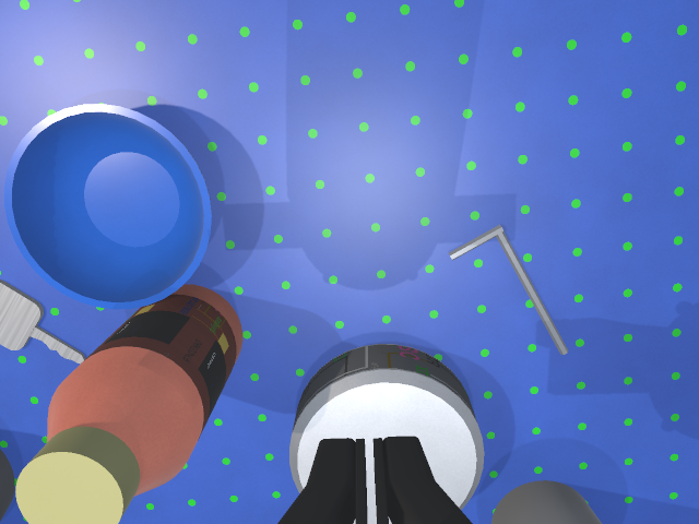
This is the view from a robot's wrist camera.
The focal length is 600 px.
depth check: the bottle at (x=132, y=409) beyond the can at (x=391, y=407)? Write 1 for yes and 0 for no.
0
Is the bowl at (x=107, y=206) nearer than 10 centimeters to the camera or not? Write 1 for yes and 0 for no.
0
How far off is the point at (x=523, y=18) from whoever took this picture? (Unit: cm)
24.1 centimeters from the camera.
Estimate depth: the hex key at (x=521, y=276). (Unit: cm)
Its depth is about 26.7 centimeters.
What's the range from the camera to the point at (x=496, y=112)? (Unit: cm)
Its depth is about 25.1 centimeters.
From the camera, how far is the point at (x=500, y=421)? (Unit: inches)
Approximately 11.4 inches.
